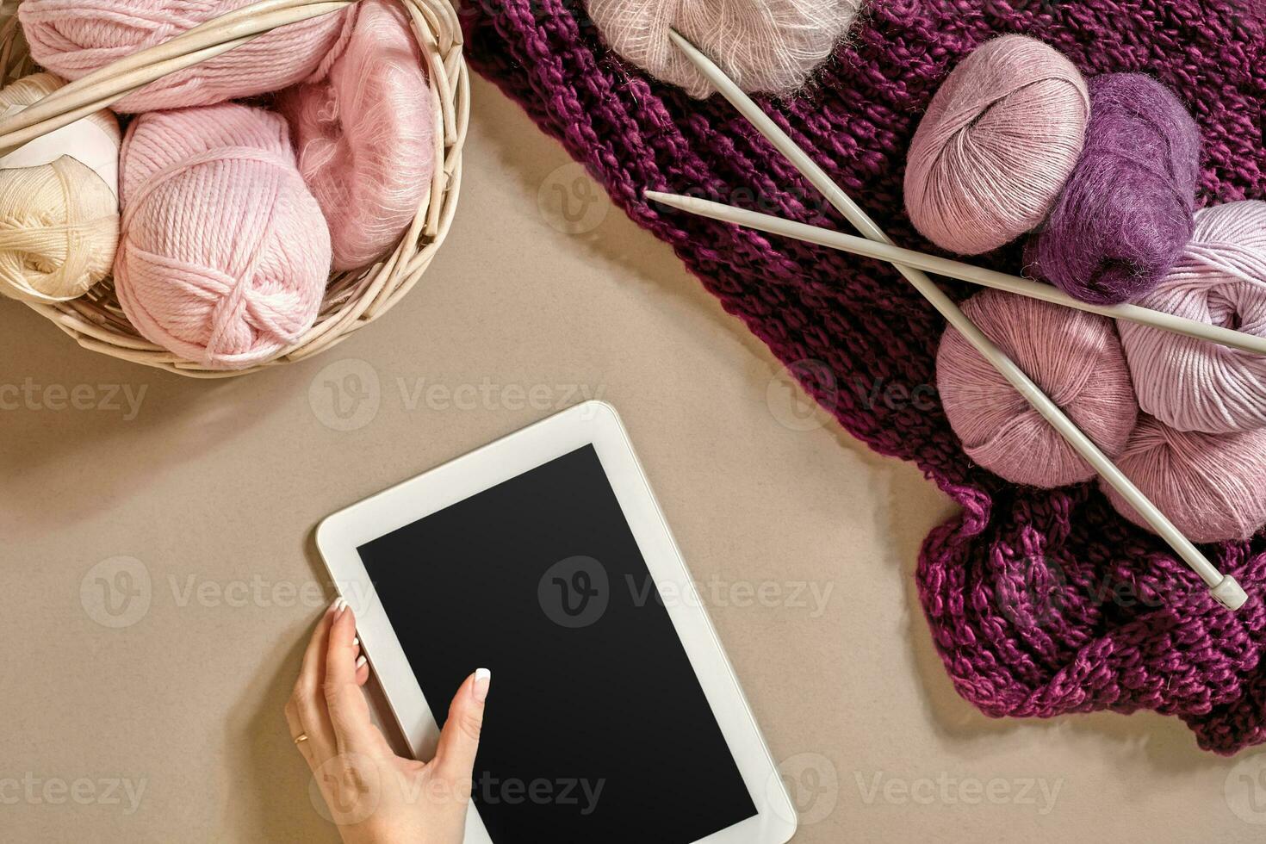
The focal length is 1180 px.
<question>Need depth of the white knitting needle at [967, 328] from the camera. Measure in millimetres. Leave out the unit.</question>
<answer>623</answer>
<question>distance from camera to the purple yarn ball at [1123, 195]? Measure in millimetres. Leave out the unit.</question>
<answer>565</answer>
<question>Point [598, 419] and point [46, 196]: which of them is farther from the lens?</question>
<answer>point [598, 419]</answer>
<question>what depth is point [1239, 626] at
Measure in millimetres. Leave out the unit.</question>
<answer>660</answer>
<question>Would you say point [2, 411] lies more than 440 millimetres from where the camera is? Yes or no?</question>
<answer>Yes</answer>
